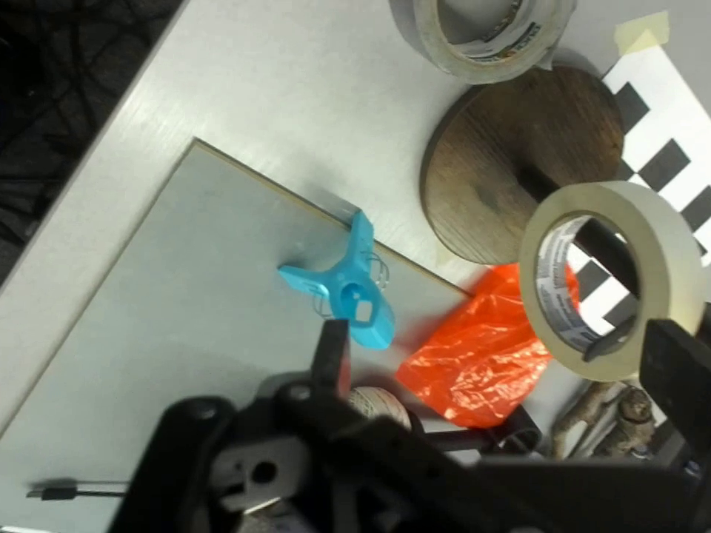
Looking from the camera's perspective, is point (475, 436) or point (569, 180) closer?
point (569, 180)

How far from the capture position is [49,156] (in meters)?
1.088

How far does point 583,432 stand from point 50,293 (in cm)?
58.2

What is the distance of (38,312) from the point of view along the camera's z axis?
0.408 m

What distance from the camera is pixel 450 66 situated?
0.322m

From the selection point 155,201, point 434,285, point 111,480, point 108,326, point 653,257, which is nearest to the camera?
point 653,257

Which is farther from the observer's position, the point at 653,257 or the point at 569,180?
the point at 569,180

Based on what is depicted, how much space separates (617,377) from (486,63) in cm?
19.6

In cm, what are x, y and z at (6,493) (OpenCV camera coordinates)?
(-31.4, 20.5, 51.1)

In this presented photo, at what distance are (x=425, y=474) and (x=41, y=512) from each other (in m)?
0.587

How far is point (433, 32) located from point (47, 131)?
98.5 cm

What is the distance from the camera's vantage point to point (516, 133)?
401 millimetres

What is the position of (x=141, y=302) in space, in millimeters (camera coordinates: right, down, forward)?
(-162, 27, 422)

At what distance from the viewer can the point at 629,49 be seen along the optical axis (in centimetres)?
39.5

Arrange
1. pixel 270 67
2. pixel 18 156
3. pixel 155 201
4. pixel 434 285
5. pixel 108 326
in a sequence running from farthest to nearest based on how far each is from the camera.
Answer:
pixel 18 156
pixel 434 285
pixel 108 326
pixel 155 201
pixel 270 67

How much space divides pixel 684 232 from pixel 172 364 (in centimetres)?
39.1

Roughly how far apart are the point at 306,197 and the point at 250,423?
1.006 ft

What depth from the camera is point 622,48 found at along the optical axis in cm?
39.3

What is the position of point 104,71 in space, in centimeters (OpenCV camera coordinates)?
(-45.5, -35.5, 101.9)

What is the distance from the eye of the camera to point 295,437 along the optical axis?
10.7 cm

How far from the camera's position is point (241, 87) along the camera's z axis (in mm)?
352

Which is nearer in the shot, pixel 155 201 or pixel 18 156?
pixel 155 201

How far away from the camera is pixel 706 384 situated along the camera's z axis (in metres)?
0.122
